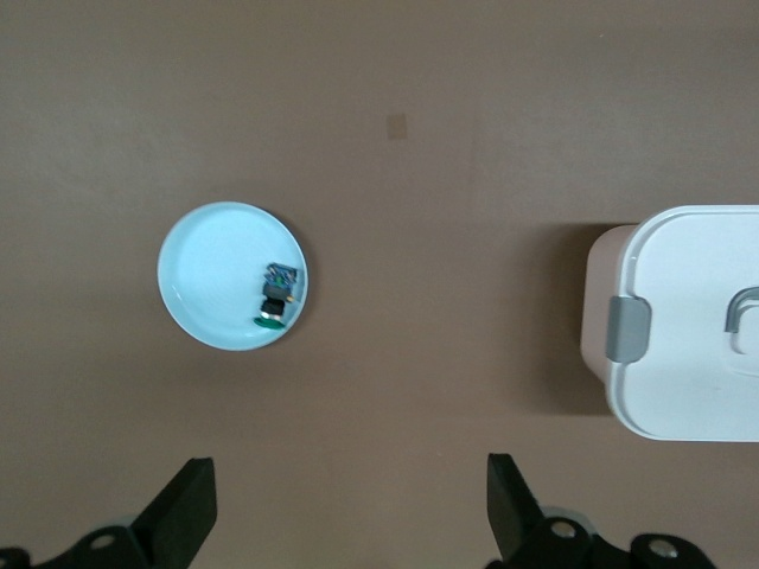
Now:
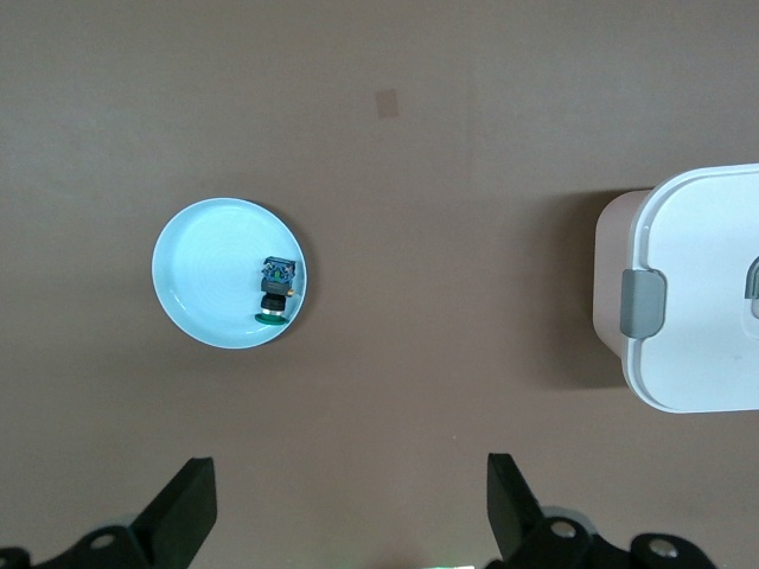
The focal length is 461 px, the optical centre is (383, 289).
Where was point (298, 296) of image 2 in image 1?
[297, 303]
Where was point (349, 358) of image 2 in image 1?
[342, 368]
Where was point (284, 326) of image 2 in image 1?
[281, 331]
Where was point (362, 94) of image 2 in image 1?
[374, 115]
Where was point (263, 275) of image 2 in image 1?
[266, 280]
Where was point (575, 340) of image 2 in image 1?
[563, 365]
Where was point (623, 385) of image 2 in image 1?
[604, 413]
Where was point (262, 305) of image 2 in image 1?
[262, 308]
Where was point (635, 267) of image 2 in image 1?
[621, 294]
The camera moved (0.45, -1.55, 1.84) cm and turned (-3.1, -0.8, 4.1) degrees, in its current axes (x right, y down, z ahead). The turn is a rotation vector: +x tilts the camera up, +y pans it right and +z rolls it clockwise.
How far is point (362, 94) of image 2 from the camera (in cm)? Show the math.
Same point in image 1: (374, 115)
Lens distortion: small
Corrected for the turn = (374, 115) rotated by (3.1, 0.8, -4.1) degrees = (367, 87)
Disparity in y = 87 − 94 = -7 px, too small to triangulate
Depth by eye ≈ 52.4 cm
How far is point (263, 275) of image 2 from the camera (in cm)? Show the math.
Same point in image 1: (266, 280)
Lens distortion: small
Corrected for the turn = (266, 280) rotated by (3.1, 0.8, -4.1) degrees = (271, 263)
Disparity in y = 263 − 275 = -12 px
Pixels from centre = 263 − 289 = -26 px
Depth = (focal length × move down − pixels from centre × move ahead) ÷ disparity = (461 × (-1.55) − (-26) × 1.84) ÷ (-12) = (-714.55 − (-47.84)) ÷ (-12) = -666.71 ÷ (-12) = 55.6 cm
